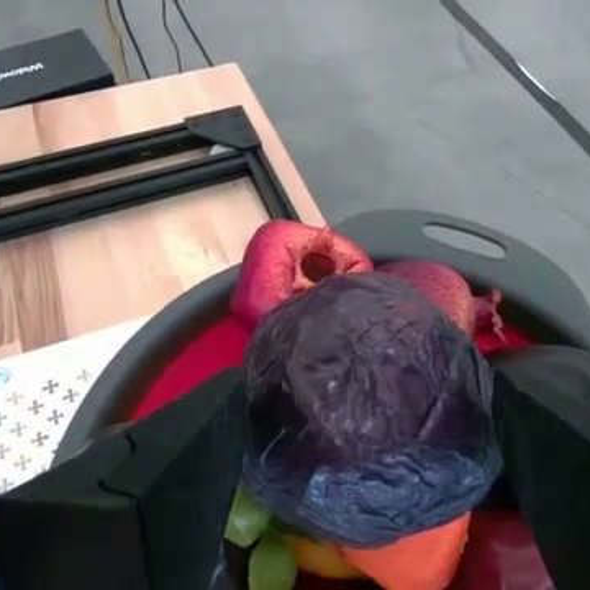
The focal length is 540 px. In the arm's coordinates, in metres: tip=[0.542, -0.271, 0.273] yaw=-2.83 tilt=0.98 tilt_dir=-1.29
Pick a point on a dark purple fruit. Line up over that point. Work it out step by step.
Dark purple fruit: at (361, 394)
Spot straight below the gripper: (373, 389)
Offset right in the image ~ -0.004 m
Offset up in the image ~ -0.006 m
Image right, in the arm's axes = (cos(yaw), sin(yaw)) = (cos(-2.83), sin(-2.83)) = (-0.952, -0.307)
Image up, in the arm's axes = (-sin(yaw), cos(yaw)) = (0.307, -0.952)
Move = offset right * image right + offset up * image up = -0.004 * (-0.952, -0.307) + (-0.006) * (0.307, -0.952) = (0.002, 0.007) m
Target = tip + move = (0.542, -0.271) + (0.002, 0.007) = (0.544, -0.264) m
Length of the move = sqrt(0.002**2 + 0.007**2) = 0.007 m
Lined up to begin with (within 0.02 m)? 0.007 < 0.02, so yes
